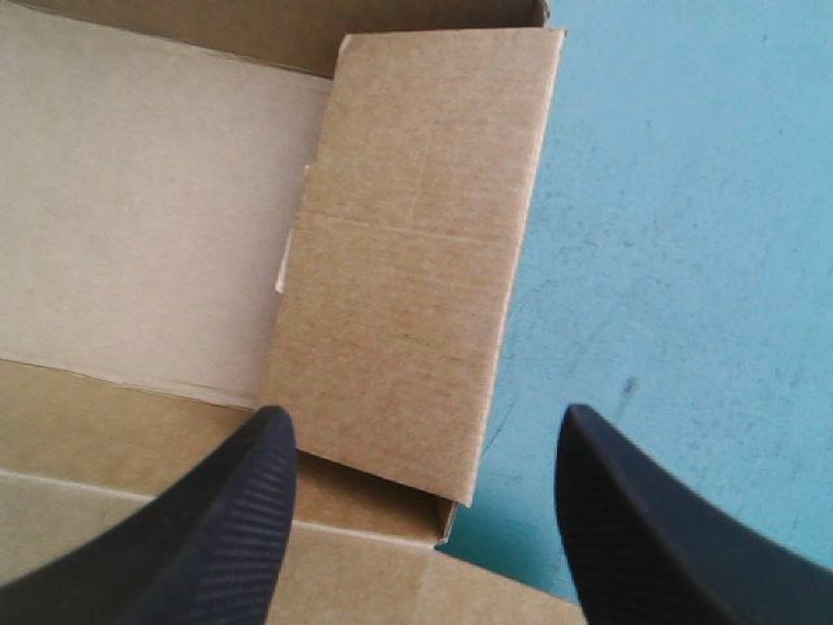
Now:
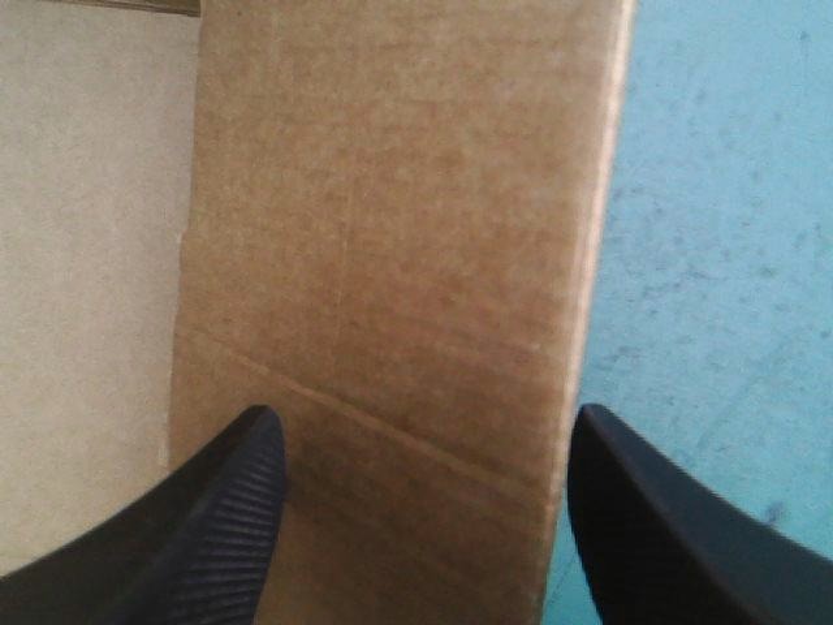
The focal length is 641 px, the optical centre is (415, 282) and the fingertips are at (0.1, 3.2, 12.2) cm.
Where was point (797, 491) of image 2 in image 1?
[643, 371]
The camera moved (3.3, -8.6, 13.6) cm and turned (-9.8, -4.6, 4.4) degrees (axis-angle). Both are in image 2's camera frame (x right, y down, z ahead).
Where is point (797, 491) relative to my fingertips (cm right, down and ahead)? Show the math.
Same point in image 1: (643, 371)
Lens distortion: small
Without the rotation = (643, 371) rotated by (9.8, 4.6, -4.4) degrees = (703, 242)
Disparity in y = 242 − 491 = -249 px
Pixels from centre = 242 − 282 = -40 px
Depth = (focal length × move down − pixels from centre × move ahead) ÷ disparity = (641 × (-8.6) − (-40) × 13.6) ÷ (-249) = (-5512.6 − (-544)) ÷ (-249) = -4968.6 ÷ (-249) = 20.0 cm
Right of the camera ≈ 11.8 cm
Down from the camera ≈ 6.4 cm
From the fingertips = (right, down, depth) − fingertips = (11.8, 6.4, 20.0) − (0.1, 3.2, 12.2) = (11.7, 3.2, 7.8) cm
Between the fingers? no
